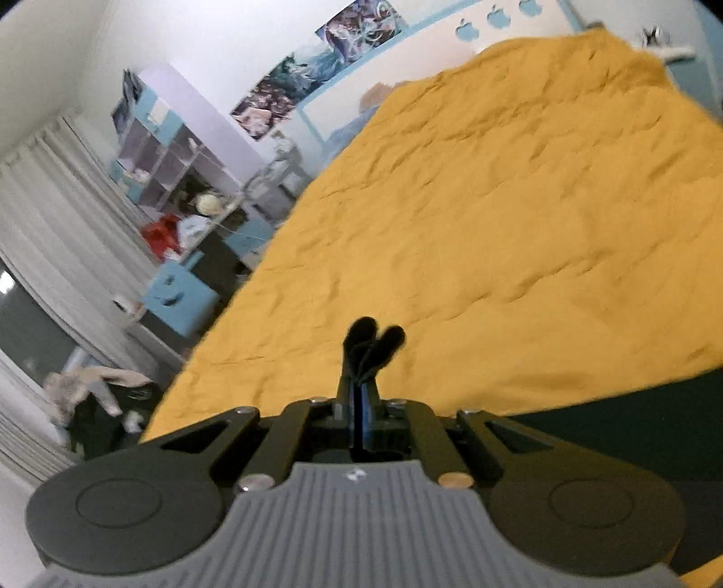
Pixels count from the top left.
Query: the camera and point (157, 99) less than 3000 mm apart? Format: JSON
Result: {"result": true}
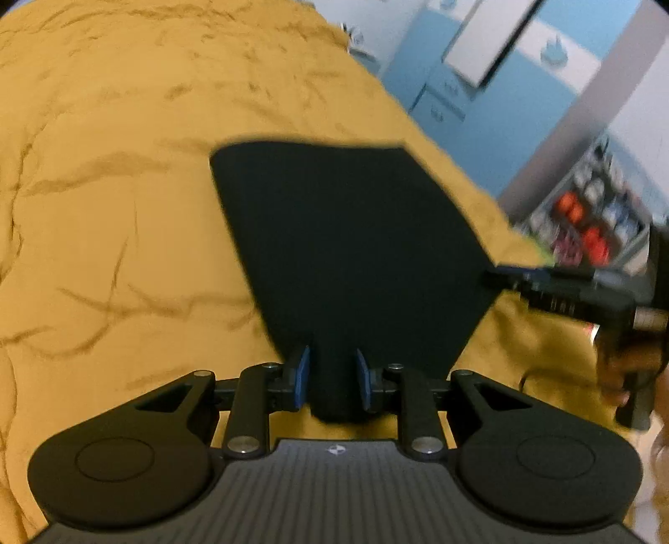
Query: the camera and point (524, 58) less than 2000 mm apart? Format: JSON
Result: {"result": true}
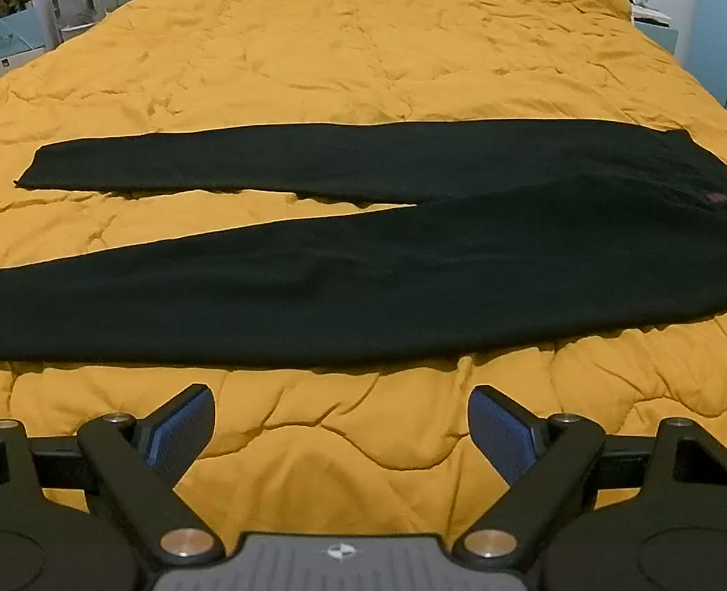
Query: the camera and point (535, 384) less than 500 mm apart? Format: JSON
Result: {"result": true}
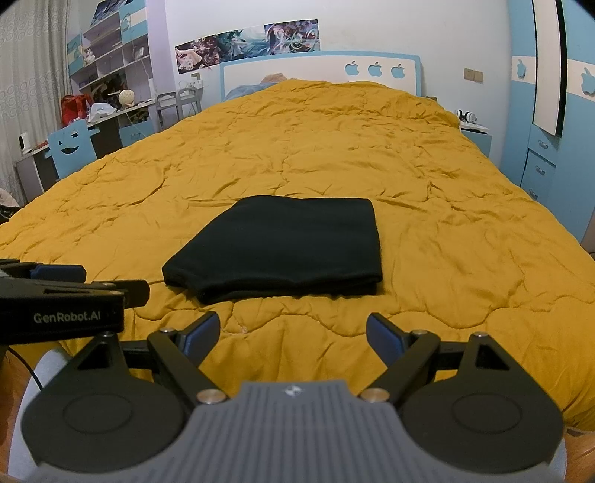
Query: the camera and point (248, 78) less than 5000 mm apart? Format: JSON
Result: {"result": true}
